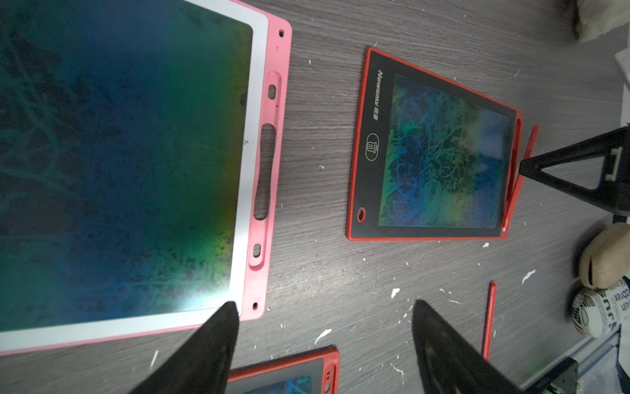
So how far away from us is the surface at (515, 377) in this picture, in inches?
12.0

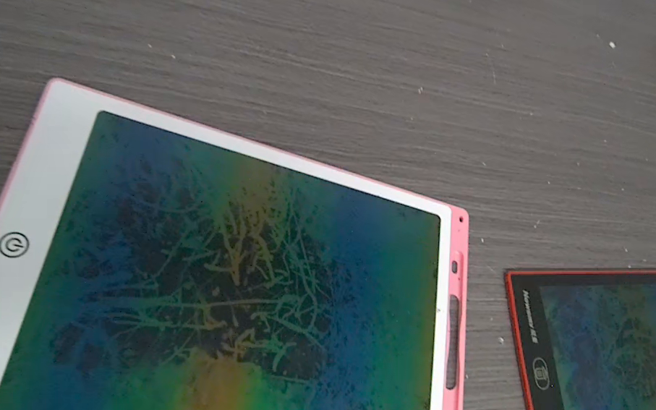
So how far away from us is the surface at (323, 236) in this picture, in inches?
12.5

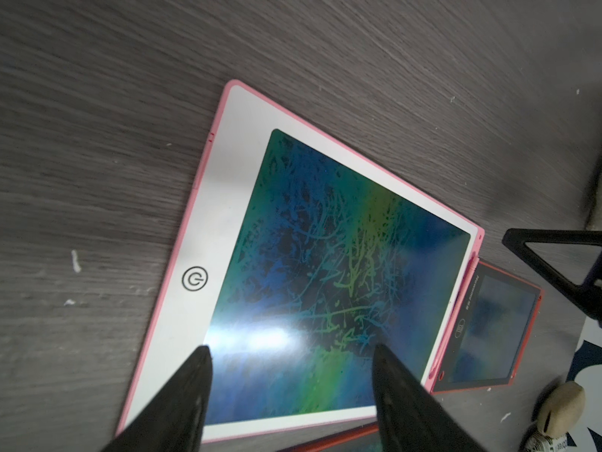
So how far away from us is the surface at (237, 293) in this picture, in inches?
5.7

